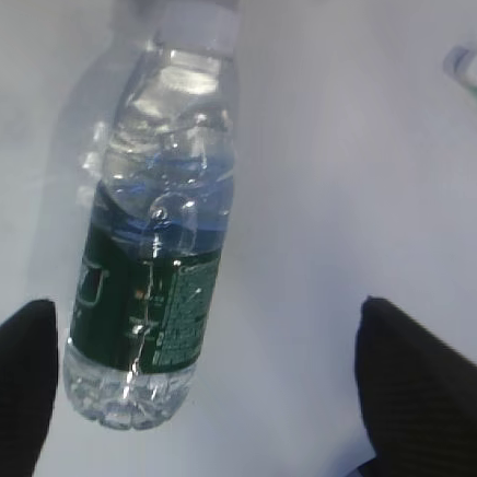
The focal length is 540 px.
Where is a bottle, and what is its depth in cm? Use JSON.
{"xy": [162, 202], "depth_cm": 21.2}
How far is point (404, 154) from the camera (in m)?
0.282
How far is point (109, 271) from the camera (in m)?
0.216
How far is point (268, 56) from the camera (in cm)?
25.8
